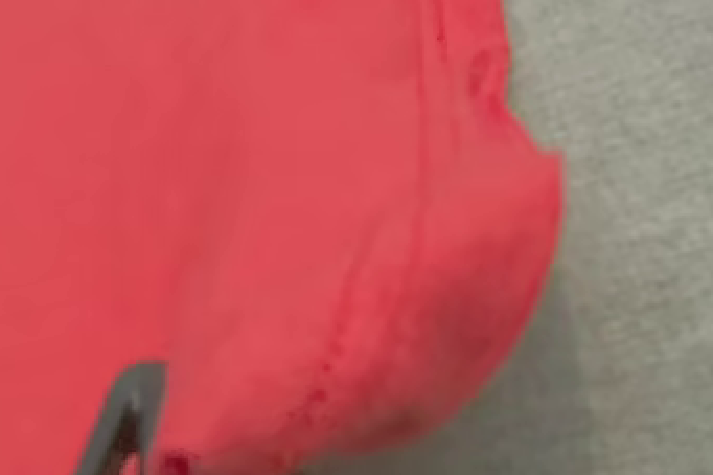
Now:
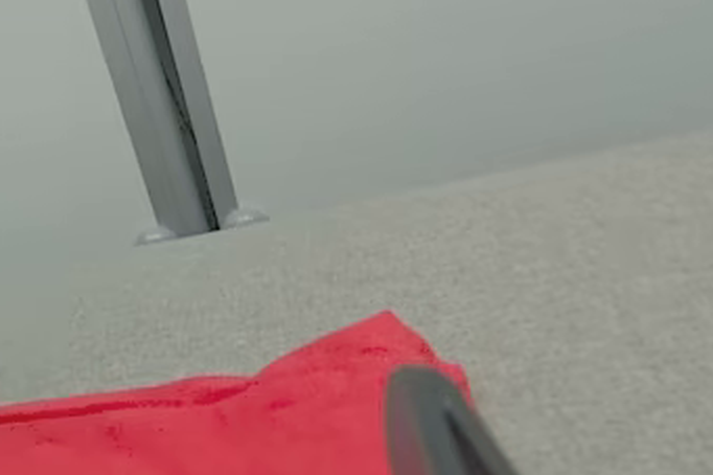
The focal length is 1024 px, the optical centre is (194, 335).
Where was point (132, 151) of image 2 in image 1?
out of view
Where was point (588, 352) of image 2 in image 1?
out of view
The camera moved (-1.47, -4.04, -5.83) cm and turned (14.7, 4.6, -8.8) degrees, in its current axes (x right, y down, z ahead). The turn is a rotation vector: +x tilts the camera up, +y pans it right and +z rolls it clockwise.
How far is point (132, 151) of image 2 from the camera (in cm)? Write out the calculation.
In image 1: out of view, so can't triangulate
Depth ≈ 73.9 cm
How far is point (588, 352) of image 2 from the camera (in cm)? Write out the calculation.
In image 1: out of view, so can't triangulate
Depth ≈ 30.0 cm
